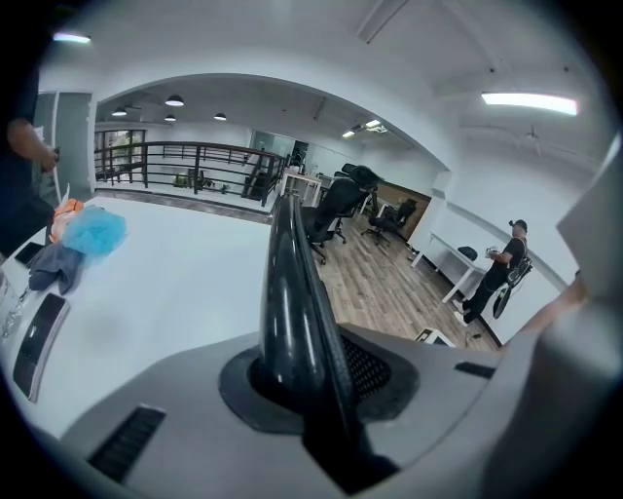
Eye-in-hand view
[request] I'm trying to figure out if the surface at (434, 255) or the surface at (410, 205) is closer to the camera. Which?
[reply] the surface at (434, 255)
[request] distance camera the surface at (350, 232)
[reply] 10 feet
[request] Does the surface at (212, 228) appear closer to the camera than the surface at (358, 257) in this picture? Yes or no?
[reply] yes
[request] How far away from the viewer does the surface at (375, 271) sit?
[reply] 7 feet
